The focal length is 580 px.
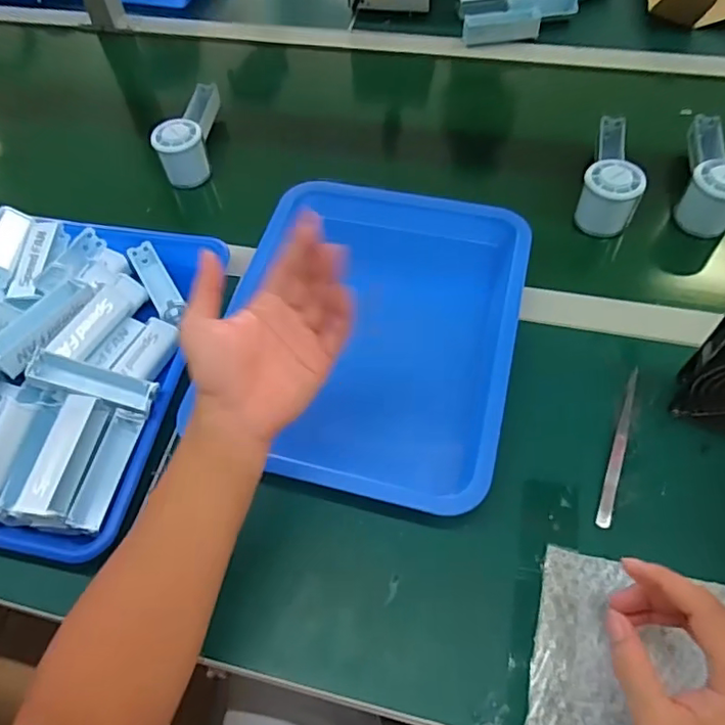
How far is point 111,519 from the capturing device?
0.44m

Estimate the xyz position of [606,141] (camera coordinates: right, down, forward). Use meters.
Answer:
(0.284, -0.257, 0.683)

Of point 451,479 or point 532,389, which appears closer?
point 451,479

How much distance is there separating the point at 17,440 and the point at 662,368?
0.55 metres

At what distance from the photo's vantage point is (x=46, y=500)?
0.43 m

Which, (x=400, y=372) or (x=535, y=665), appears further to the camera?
(x=400, y=372)

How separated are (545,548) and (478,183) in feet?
3.63

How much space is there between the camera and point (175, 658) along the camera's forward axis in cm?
35.8

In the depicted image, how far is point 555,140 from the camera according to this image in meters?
1.33

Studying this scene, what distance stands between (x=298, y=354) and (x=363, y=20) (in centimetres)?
72.3

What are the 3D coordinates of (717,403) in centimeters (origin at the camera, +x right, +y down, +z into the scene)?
(27.7, 3.2, 46.0)

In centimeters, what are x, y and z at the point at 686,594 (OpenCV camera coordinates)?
(18.0, 12.9, 32.5)

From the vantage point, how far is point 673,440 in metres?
0.49

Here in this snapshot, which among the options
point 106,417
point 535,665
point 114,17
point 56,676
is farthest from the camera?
point 114,17

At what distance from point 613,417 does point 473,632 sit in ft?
0.70

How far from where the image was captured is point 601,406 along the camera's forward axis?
1.659ft

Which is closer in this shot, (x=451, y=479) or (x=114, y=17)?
(x=451, y=479)

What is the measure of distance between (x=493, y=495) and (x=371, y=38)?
796mm

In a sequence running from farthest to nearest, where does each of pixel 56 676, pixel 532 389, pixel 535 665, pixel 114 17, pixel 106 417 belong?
1. pixel 114 17
2. pixel 532 389
3. pixel 106 417
4. pixel 535 665
5. pixel 56 676

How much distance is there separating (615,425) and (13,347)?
511 millimetres

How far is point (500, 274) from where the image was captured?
0.57 meters

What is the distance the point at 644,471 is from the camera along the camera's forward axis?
18.68 inches

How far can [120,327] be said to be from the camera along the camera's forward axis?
1.754 ft
